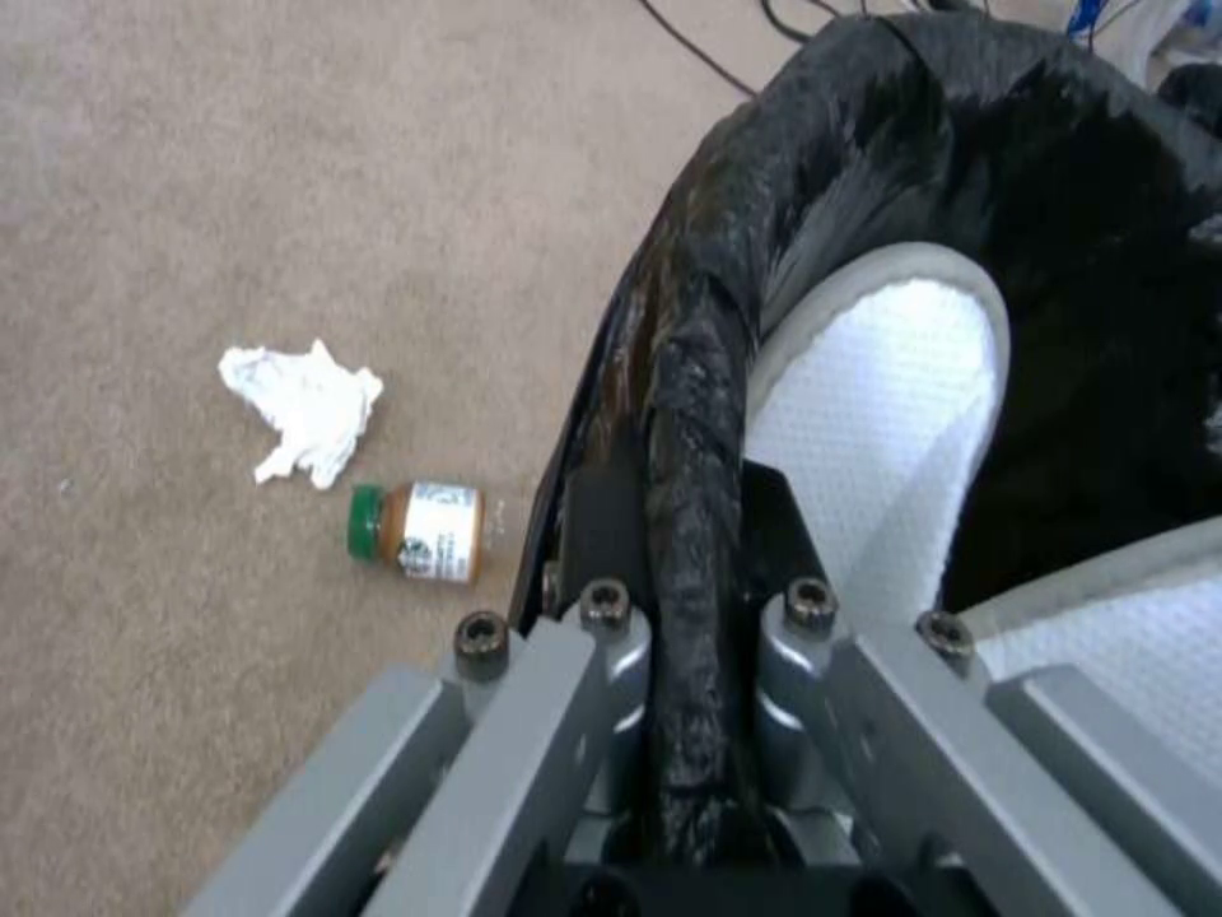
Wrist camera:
Say how far the white tissue is from the small green-capped bottle. I need it in metres. A rough figure will do. Leave out the unit. Answer: 0.13
What's the span of the small green-capped bottle along its longest direction in metres? A rough figure will do. Leave out the unit. Answer: 0.09
